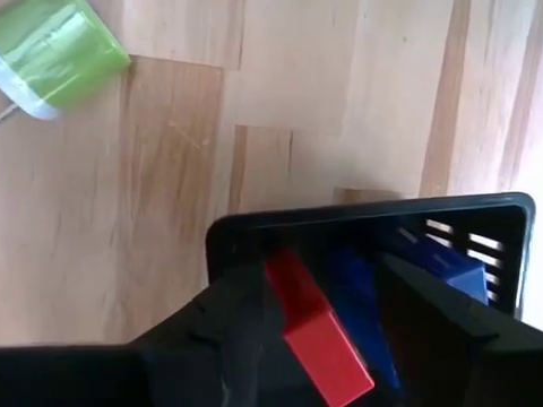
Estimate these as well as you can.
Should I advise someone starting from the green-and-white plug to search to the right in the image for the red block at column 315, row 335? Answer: yes
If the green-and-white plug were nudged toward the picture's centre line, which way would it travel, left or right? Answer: right
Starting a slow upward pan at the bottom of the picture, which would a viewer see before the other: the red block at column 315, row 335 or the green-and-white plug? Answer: the red block
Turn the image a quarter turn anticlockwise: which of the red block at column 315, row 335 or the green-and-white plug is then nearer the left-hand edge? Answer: the green-and-white plug
